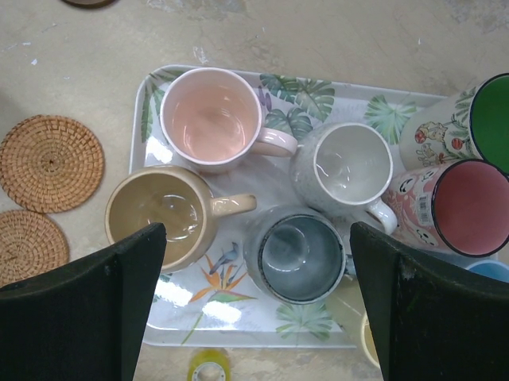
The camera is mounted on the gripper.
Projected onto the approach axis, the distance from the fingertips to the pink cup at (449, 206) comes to 0.120 m.
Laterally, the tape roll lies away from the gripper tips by 0.054 m left.
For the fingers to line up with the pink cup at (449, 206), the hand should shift 0.209 m right.
